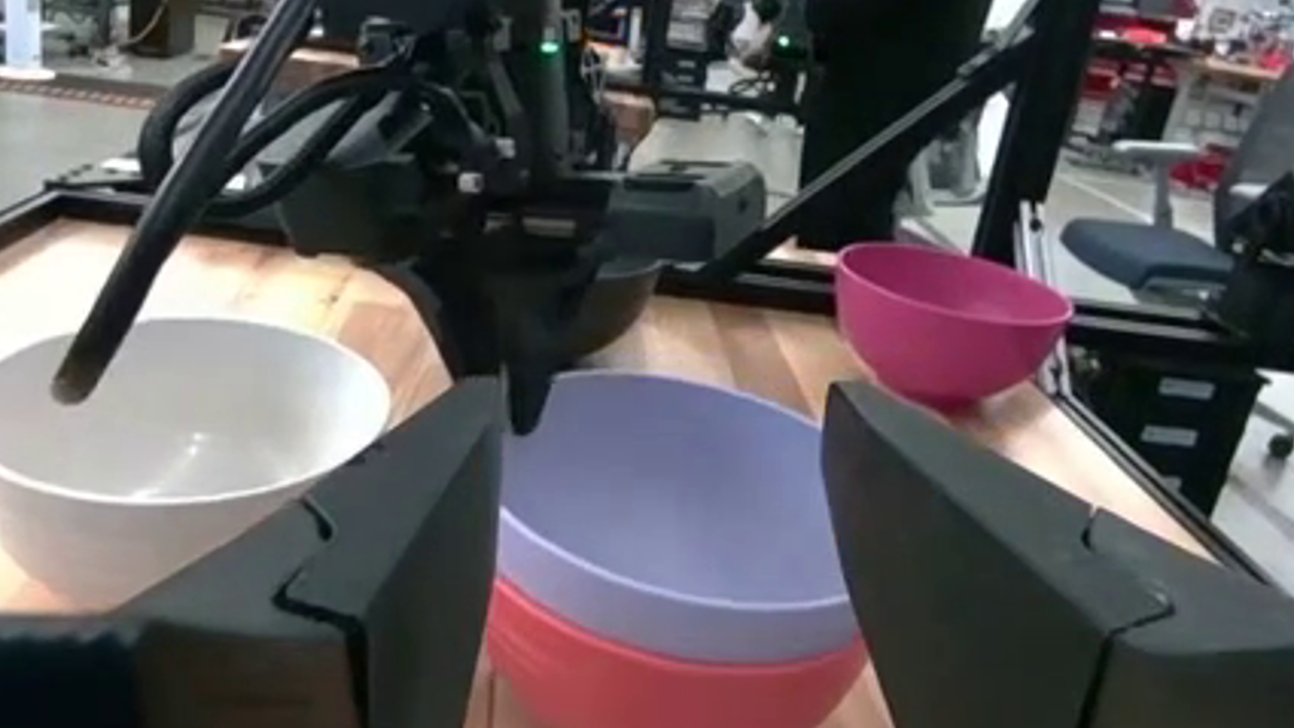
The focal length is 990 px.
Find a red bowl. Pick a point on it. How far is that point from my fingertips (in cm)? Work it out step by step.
Where the fingertips would meet: pixel (682, 431), depth ~ 11.0 cm
Red bowl: pixel (954, 324), depth ~ 59.5 cm
Forward = object depth - fingertip depth = 59.5 - 11.0 = 48.5 cm
Right of the fingertips ~ 20.9 cm
Down from the fingertips ~ 2.1 cm
Distance = sqrt(forward**2 + right**2 + down**2) = sqrt(48.5**2 + 20.9**2 + 2.1**2) = 52.9 cm
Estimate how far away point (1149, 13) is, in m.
4.79
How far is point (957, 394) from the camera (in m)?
0.62
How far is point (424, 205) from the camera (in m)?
0.30
